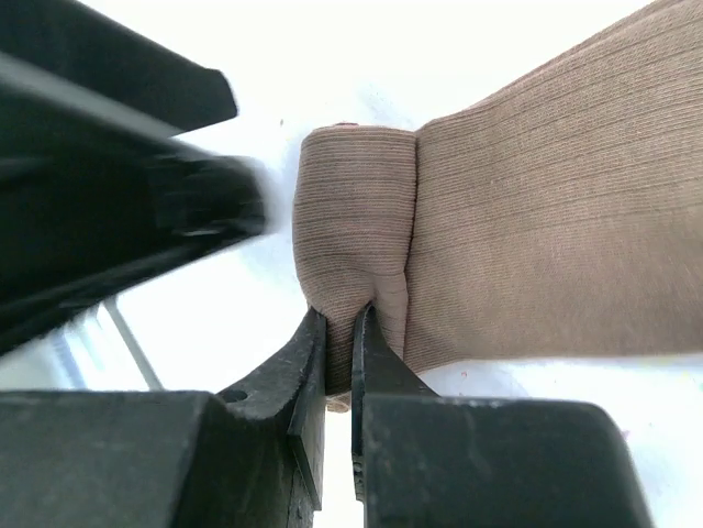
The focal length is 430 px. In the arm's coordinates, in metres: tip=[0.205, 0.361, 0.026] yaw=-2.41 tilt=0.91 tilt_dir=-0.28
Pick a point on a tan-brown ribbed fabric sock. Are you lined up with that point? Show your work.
Tan-brown ribbed fabric sock: at (528, 226)
Going straight down, the gripper lands at: (364, 308)
Offset right in the picture ≈ 0.056 m
Offset up in the picture ≈ 0.031 m
Picture right, in the arm's axes = (cos(yaw), sin(yaw)) = (cos(-2.41), sin(-2.41)) = (-0.744, -0.668)
Picture up, in the arm's axes = (-sin(yaw), cos(yaw)) = (0.668, -0.744)
Move = offset right × picture right + offset up × picture up = 0.056 × (-0.744, -0.668) + 0.031 × (0.668, -0.744) = (-0.021, -0.060) m
New position = tip + move = (0.205, 0.361) + (-0.021, -0.060) = (0.184, 0.301) m
Distance to move = √((-0.021)² + (-0.060)²) = 0.064 m
Lined up (within 0.02 m)? 0.064 ≥ 0.02, so no
